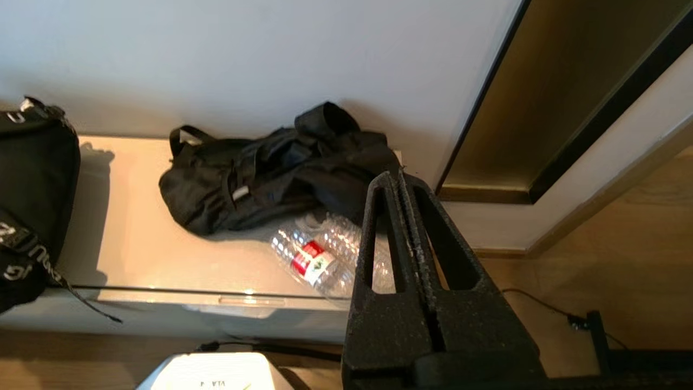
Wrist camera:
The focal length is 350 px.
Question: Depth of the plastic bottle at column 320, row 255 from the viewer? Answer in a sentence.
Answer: It's 59.9 cm away.

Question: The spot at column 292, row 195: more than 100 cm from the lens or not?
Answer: Nope

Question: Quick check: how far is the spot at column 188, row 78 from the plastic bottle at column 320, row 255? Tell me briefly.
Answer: About 41.7 cm, straight-line.

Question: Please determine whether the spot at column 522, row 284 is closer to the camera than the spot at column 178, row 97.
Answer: Nope

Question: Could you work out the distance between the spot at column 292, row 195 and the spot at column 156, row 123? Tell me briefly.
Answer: Close to 41.6 cm.

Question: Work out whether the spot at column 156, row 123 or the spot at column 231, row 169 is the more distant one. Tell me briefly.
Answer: The spot at column 156, row 123, I'd say.

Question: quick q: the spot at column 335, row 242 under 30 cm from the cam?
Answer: Nope

